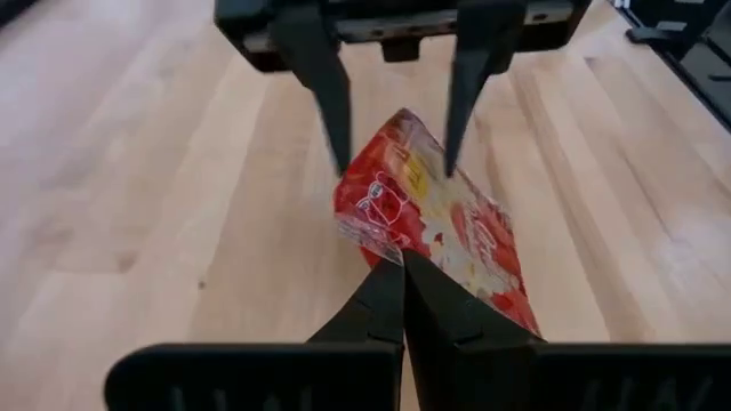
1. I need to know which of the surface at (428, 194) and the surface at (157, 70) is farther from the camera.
The surface at (157, 70) is the farther one.
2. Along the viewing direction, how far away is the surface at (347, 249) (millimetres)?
The surface at (347, 249) sits about 238 mm away.
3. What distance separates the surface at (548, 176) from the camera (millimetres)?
Maybe 287 mm.
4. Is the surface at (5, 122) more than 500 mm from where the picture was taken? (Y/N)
N
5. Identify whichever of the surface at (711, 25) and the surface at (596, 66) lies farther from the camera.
the surface at (711, 25)
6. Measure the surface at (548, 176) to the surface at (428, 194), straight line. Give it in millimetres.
Close to 179 mm.
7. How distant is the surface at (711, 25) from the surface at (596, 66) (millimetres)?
About 403 mm apart.
